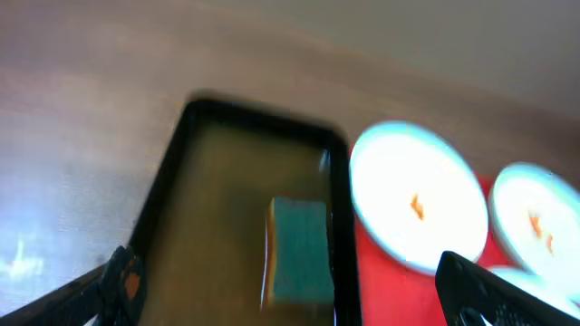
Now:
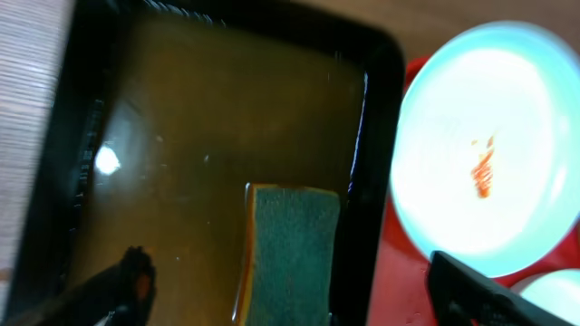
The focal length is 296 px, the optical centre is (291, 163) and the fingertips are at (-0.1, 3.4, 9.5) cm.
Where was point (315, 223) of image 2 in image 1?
[313, 217]
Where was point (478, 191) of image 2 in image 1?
[417, 214]
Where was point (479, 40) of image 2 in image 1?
[381, 132]
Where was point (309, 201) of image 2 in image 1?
[307, 205]
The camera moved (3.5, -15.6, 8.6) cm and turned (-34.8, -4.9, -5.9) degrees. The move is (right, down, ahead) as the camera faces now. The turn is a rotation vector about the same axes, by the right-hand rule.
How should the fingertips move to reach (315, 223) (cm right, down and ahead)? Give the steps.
Same point in image 1: (313, 217)
Lens distortion: small
Corrected for the turn = (313, 217) rotated by (34.8, 4.9, 5.9) degrees = (346, 32)
Disparity in y = 32 - 223 = -191 px
Pixels from centre = 32 - 163 = -131 px
Depth = (focal length × move down - pixels from centre × move ahead) / disparity = (296 × (-15.6) - (-131) × 8.6) / (-191) = (-4617.6 - (-1126.6)) / (-191) = -3491 / (-191) = 18.3 cm
Right of the camera = (x - centre x) × depth / focal length = (315 - 291) × 18.3 / 296 = 1.5 cm
Down from the camera = (y - centre y) × depth / focal length = (223 - 163) × 18.3 / 296 = 3.7 cm
From the fingertips = (right, down, depth) - fingertips = (1.5, 3.7, 18.3) - (-0.1, 3.4, 9.5) = (1.6, 0.3, 8.8) cm
Between the fingers? no
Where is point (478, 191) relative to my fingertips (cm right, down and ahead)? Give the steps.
Same point in image 1: (417, 214)
Lens distortion: small
Corrected for the turn = (417, 214) rotated by (34.8, 4.9, 5.9) degrees = (463, 40)
Disparity in y = 40 - 191 = -151 px
Pixels from centre = 40 - 163 = -123 px
Depth = (focal length × move down - pixels from centre × move ahead) / disparity = (296 × (-15.6) - (-123) × 8.6) / (-151) = (-4617.6 - (-1057.8)) / (-151) = -3559.8 / (-151) = 23.6 cm
Right of the camera ≈ 15.2 cm
Down from the camera ≈ 2.2 cm
From the fingertips = (right, down, depth) - fingertips = (15.2, 2.2, 23.6) - (-0.1, 3.4, 9.5) = (15.3, -1.2, 14.1) cm
Between the fingers? no
